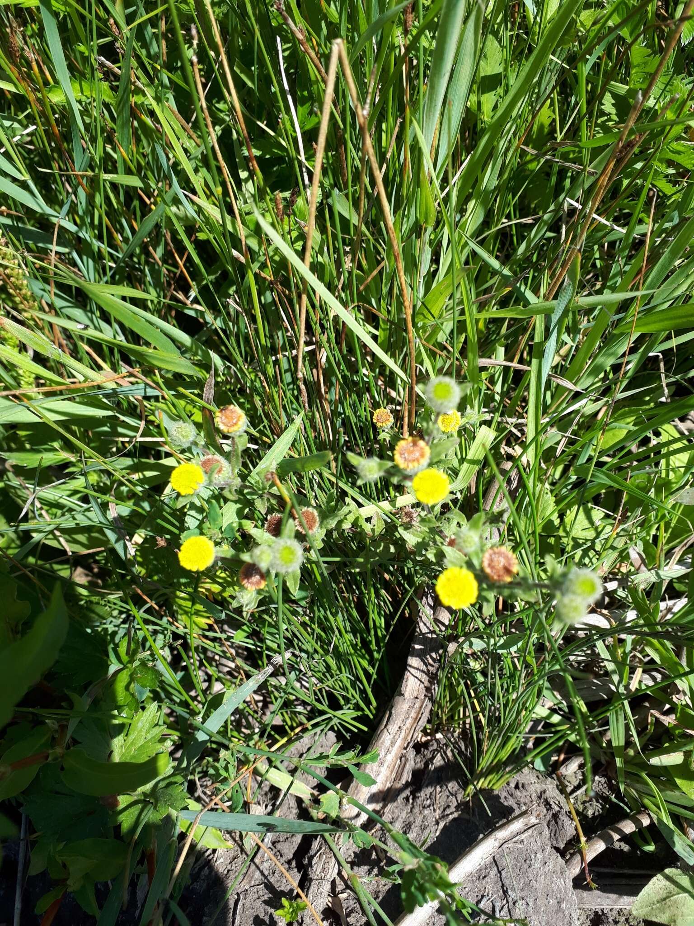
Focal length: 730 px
<question>please estimate depth for the broad grass leaf located at (258, 823)
Measure in centimetres.</question>
<answer>Roughly 29 centimeters.</answer>
